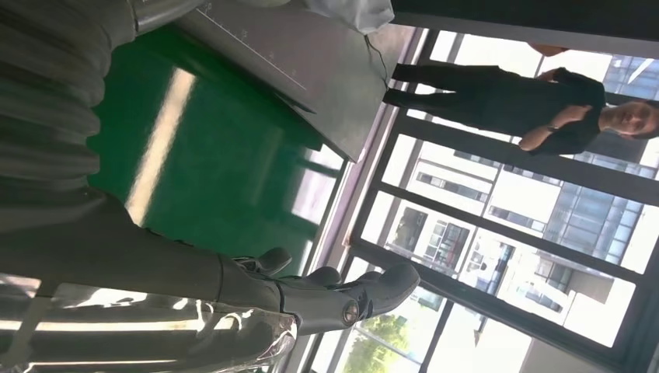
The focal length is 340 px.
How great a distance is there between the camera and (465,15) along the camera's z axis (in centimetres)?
37.8

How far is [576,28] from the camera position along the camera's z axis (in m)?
0.329

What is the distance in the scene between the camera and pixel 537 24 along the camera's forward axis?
0.345 m

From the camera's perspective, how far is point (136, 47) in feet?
0.935
